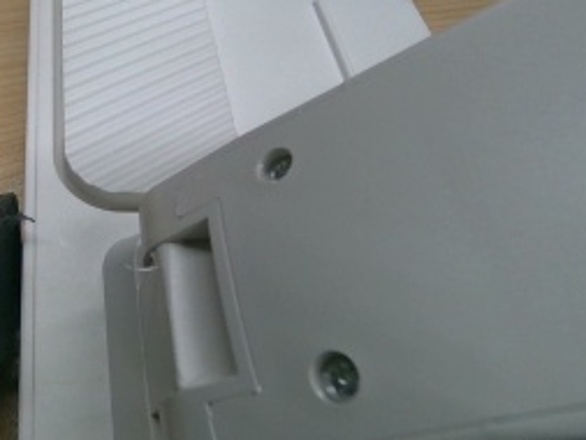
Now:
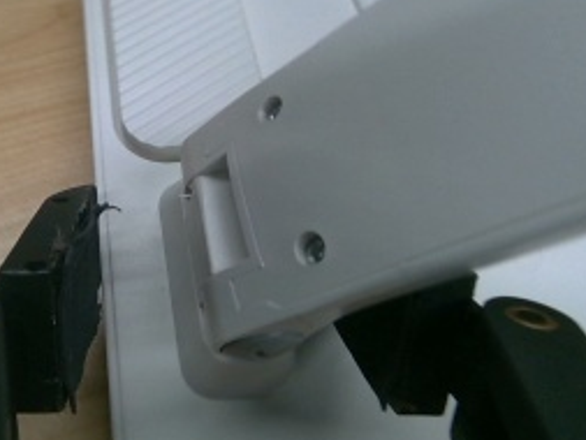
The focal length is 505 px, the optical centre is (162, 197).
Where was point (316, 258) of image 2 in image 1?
moved
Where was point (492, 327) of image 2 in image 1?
on the gripper
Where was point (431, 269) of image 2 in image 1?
on the gripper
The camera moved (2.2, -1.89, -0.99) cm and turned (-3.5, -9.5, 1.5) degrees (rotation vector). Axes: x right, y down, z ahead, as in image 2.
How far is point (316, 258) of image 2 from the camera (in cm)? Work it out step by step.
Match in image 1: it moved, so can't triangulate
Depth ≈ 7.3 cm
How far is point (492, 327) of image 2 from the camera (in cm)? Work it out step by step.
Match in image 1: it moves with the camera, so can't triangulate
Depth ≈ 6.4 cm
